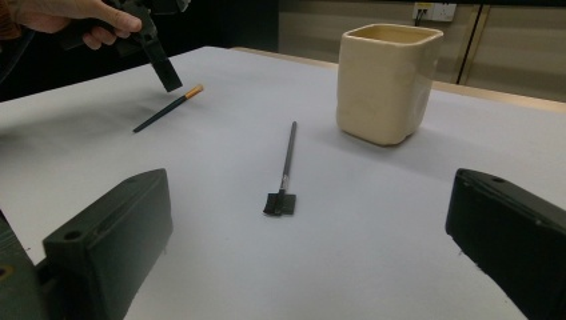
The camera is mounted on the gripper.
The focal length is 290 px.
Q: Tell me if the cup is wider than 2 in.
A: Yes.
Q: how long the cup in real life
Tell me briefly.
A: I'd put the cup at 5.5 in.
